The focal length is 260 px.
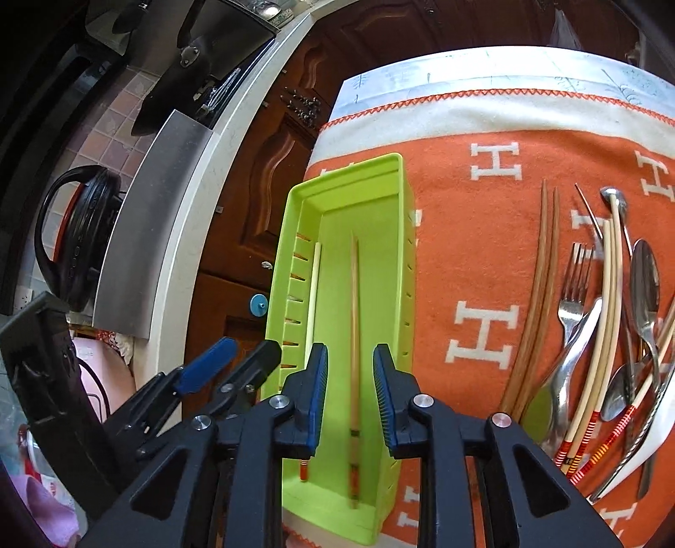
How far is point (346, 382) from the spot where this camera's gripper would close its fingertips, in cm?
9.2

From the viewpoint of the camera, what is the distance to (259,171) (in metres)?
0.398

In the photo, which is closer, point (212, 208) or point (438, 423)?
point (438, 423)

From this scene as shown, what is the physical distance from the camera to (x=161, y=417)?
0.406 feet

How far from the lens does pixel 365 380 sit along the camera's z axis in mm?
202

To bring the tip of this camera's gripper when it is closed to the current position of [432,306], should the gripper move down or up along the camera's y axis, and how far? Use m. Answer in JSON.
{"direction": "up", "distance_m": 0.024}

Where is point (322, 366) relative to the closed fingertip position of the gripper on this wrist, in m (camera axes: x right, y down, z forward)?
(-0.012, -0.005, -0.025)

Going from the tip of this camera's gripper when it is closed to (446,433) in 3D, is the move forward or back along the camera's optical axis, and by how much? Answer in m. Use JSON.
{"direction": "back", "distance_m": 0.066}

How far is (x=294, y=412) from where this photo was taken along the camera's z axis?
0.077 metres

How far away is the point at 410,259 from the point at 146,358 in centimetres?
36.4

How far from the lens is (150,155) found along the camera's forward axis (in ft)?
0.843

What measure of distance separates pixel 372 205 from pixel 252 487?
0.233 meters

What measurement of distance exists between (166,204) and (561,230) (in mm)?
457

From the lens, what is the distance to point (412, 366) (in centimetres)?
18.5

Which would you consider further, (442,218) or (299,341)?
(299,341)

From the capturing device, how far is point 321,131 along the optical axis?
320mm

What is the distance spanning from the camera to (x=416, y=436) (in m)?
0.069

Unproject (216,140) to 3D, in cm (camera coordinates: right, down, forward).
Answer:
(-20.2, -22.7, 30.9)

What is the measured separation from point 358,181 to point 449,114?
13.1cm

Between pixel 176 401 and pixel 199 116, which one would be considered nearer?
pixel 176 401

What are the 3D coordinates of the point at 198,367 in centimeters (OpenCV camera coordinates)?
(-10.7, 5.6, 15.6)

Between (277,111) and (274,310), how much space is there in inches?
16.74

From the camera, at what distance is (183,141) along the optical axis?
0.299 metres

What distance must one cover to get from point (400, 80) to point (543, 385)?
1.276 ft

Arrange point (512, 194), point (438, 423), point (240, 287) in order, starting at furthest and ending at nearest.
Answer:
point (240, 287), point (512, 194), point (438, 423)

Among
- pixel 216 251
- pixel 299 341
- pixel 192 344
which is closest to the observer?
pixel 299 341

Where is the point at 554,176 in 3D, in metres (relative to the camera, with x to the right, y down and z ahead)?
(0.168, -0.092, 0.147)
